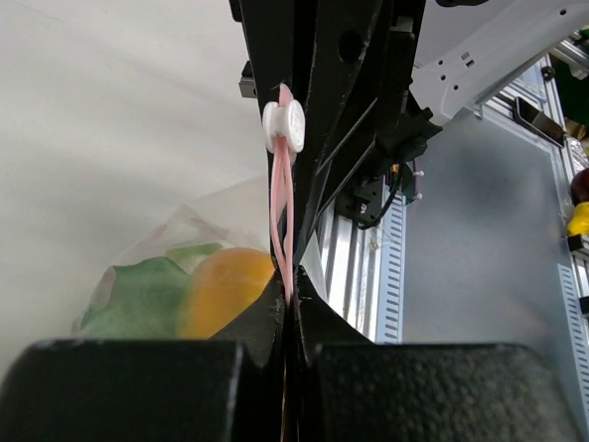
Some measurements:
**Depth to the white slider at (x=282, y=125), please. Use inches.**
5.0 inches

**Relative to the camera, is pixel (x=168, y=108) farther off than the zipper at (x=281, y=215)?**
Yes

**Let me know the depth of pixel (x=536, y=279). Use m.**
0.655 metres

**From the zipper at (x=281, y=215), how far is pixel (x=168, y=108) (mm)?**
412 millimetres

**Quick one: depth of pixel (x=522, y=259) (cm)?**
66.1 centimetres

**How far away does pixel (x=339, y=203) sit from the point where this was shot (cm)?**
53.1 centimetres

